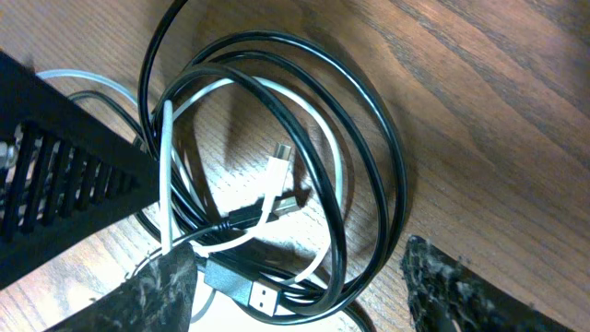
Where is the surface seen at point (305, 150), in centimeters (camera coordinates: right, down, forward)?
(0.4, -0.4, 9.7)

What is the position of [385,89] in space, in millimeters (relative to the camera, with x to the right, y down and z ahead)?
(42, -34, 134)

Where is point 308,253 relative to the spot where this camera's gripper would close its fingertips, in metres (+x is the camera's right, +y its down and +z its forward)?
(0.008, 0.009, 0.055)

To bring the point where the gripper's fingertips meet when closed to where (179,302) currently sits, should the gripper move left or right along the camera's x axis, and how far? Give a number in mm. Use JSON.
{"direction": "left", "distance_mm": 33}

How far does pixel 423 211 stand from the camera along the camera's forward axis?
13.2 centimetres

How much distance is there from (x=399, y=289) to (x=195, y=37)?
165 mm

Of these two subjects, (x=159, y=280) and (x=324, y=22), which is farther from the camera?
(x=324, y=22)

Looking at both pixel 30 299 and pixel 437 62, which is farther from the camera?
pixel 30 299

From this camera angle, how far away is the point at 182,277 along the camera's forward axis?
9.0 cm

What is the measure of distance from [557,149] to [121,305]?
0.15 metres

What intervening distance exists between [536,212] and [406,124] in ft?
0.20

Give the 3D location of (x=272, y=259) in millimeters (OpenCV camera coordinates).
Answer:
(-10, 49, 156)

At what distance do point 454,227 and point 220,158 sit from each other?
0.12 m

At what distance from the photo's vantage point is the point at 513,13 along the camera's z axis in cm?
11.8

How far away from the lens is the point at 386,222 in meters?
0.13

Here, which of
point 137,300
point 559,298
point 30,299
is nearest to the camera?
point 137,300

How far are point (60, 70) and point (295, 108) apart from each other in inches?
6.44

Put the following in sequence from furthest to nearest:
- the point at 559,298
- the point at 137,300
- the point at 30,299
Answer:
the point at 30,299, the point at 559,298, the point at 137,300

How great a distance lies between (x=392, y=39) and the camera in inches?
5.21

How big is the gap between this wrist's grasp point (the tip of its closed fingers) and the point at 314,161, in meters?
0.04

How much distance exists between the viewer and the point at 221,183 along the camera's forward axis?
0.16 m

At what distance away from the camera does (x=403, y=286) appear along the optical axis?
0.14 m

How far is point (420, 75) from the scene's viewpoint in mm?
130

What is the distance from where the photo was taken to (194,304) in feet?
0.57

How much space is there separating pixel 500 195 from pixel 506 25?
0.225 feet

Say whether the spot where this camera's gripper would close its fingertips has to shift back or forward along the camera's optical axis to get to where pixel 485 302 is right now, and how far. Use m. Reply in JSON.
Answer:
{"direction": "back", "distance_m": 0.036}
